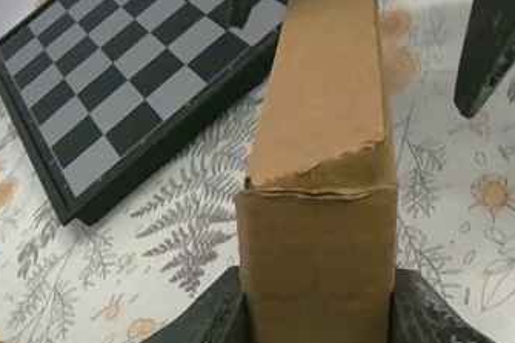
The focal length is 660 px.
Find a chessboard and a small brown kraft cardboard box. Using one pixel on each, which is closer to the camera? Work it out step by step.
Chessboard: pixel (125, 63), depth ≈ 47.9 cm
Small brown kraft cardboard box: pixel (318, 197), depth ≈ 10.5 cm
Depths: 10.5 < 47.9
Answer: small brown kraft cardboard box
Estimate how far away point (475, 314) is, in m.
0.27
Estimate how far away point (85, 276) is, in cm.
38.9
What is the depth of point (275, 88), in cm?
13.4
